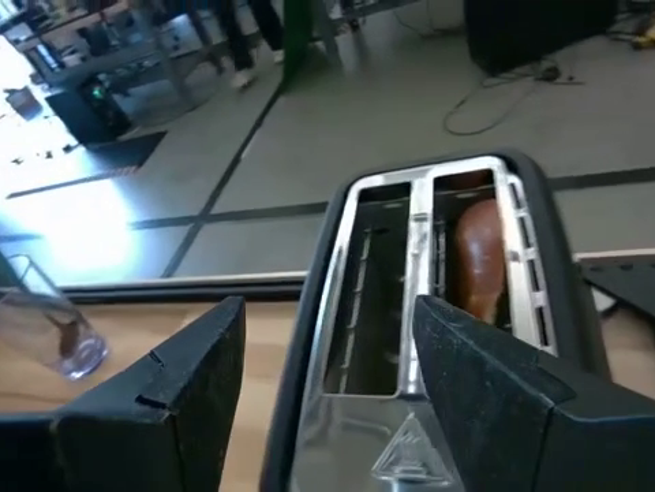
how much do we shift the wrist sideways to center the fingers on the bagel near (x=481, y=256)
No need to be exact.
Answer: 0.08m to the right.
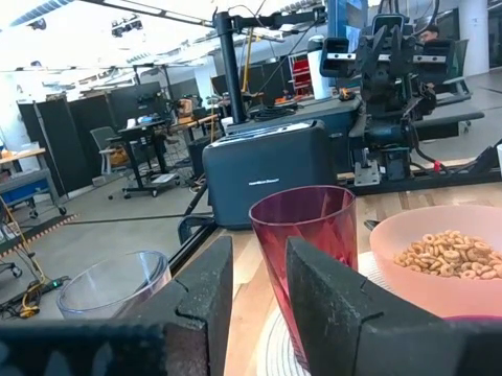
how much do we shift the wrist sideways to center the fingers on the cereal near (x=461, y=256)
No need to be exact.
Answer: 0.25m to the right.
